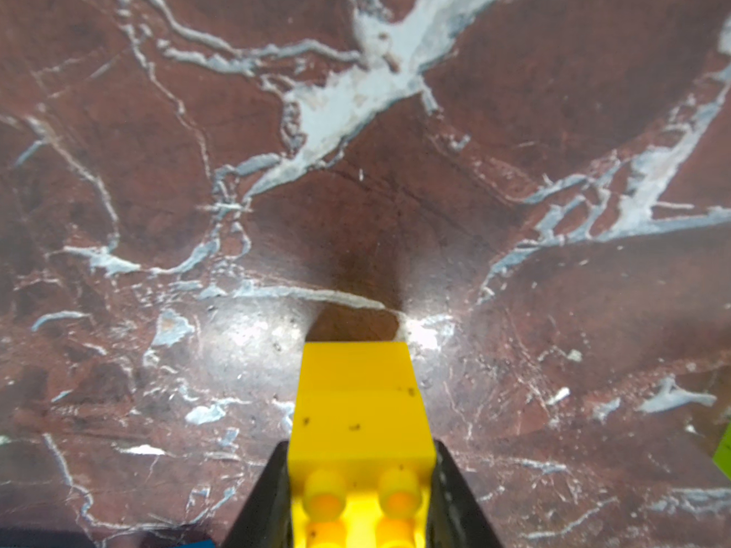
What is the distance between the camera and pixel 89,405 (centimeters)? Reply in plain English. Looks like 12.3cm.
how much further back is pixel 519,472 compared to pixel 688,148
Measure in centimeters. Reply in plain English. Estimated 4.6cm.
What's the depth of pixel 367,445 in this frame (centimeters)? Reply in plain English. Approximately 8.5cm.
